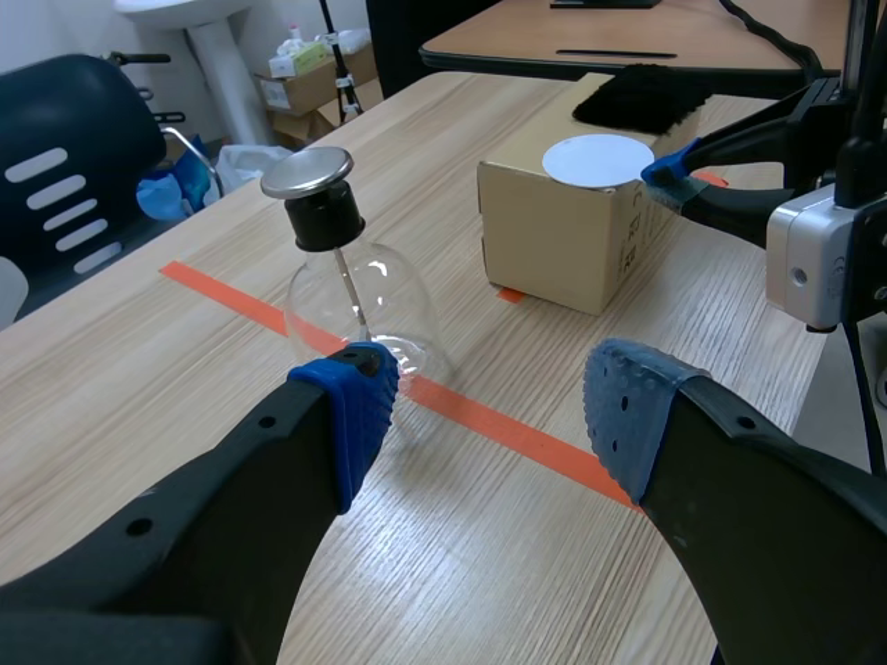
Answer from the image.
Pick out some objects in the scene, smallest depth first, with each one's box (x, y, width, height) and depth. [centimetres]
1. clear glass bottle: [262, 147, 183, 242]; 31.2 cm
2. white round disc: [543, 134, 111, 54]; 34.6 cm
3. brown cardboard box: [478, 73, 221, 241]; 36.4 cm
4. black fuzzy cloth: [572, 65, 140, 71]; 38.0 cm
5. black plastic chair: [0, 55, 180, 264]; 99.2 cm
6. blue plastic bag: [137, 173, 51, 50]; 175.6 cm
7. white plastic bag: [315, 28, 56, 27]; 187.9 cm
8. black tripod: [319, 0, 44, 125]; 190.6 cm
9. white plastic bag: [216, 145, 76, 49]; 191.3 cm
10. brown cardboard box: [256, 46, 121, 69]; 201.3 cm
11. white pedestal sink: [114, 0, 158, 144]; 214.0 cm
12. brown cardboard box: [269, 79, 114, 71]; 217.3 cm

